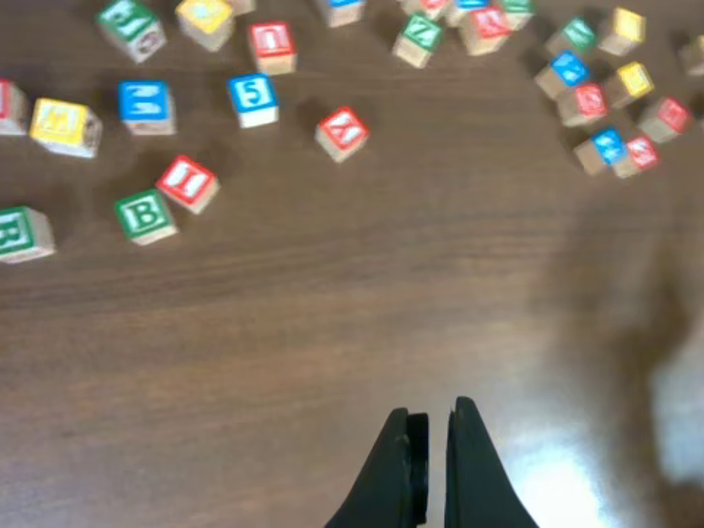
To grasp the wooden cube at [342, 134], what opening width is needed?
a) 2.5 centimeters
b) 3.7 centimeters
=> b
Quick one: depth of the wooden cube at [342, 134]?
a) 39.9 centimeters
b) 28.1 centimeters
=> a
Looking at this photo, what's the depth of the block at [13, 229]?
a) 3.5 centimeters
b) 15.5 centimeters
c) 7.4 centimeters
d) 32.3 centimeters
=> d
